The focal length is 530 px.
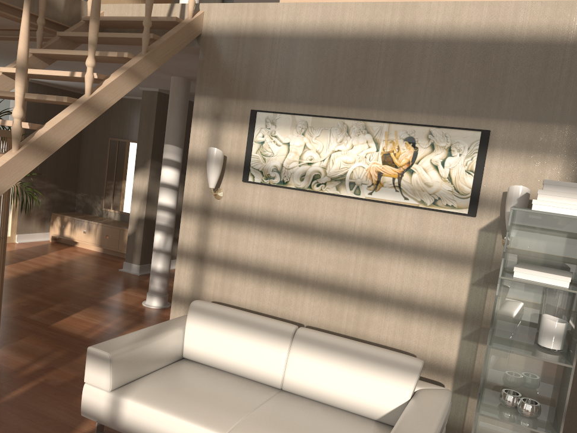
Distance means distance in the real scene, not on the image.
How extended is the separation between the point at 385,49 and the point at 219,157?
49.8 inches

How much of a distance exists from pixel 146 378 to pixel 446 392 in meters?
1.63

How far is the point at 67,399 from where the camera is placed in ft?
11.0

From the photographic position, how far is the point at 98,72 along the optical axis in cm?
586

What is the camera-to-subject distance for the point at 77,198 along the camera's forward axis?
28.8 feet

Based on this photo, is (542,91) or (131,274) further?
(131,274)

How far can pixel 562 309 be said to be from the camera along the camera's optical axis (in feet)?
7.86

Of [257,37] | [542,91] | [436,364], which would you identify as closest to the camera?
[542,91]

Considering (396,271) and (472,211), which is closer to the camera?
(472,211)

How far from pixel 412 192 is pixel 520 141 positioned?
2.12 feet

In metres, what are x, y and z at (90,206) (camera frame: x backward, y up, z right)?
(-8.66, 0.16, -3.24)

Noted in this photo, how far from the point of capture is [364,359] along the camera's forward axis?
283cm

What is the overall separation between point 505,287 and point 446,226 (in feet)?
1.72

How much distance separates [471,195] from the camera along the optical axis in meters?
2.99

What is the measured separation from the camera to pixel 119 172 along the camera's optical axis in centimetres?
838

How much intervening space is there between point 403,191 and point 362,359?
1018 mm

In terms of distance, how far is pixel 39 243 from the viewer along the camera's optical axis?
8082mm

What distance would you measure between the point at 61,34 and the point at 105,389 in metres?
2.47

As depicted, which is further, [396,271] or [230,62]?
[230,62]

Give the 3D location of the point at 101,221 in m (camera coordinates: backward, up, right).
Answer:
(-8.01, -0.08, -2.84)

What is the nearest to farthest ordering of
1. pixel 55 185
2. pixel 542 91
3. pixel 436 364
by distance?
pixel 542 91, pixel 436 364, pixel 55 185

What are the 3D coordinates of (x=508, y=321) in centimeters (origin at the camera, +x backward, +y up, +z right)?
(-268, -53, 112)

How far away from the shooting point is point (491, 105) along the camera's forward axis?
2.95 meters
